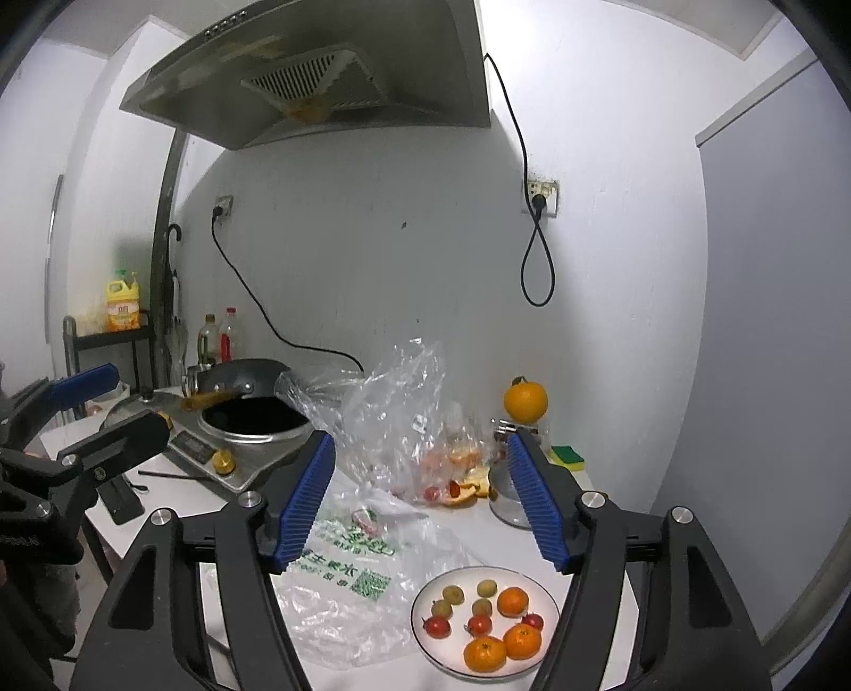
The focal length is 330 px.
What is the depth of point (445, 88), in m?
0.553
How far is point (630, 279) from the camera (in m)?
0.667
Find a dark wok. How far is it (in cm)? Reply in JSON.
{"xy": [263, 376], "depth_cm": 67.0}
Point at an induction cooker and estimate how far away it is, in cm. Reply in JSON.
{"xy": [228, 457], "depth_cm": 43.4}
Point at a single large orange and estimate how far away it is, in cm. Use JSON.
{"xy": [526, 401], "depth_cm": 63.9}
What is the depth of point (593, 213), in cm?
66.8
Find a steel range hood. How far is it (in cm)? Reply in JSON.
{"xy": [319, 79], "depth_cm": 53.0}
